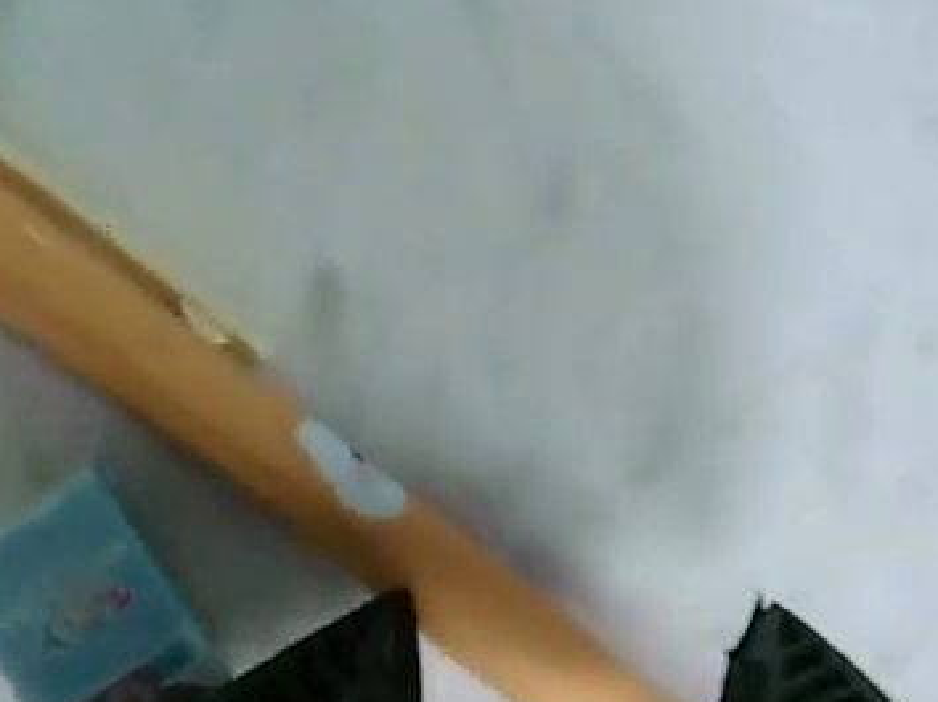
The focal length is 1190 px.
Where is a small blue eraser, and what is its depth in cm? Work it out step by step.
Location: (59, 592)
Endpoints: (4, 675), (161, 570)
Span in pixels = sqrt((161 - 4)^2 + (675 - 570)^2) = 189 px
Real span: about 2.0 cm
Distance = focal length * real span / span in pixels = 1190 * 2.0 / 189 = 12.6 cm
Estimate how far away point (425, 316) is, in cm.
15.4
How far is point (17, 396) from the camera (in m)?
0.14
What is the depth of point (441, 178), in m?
0.15
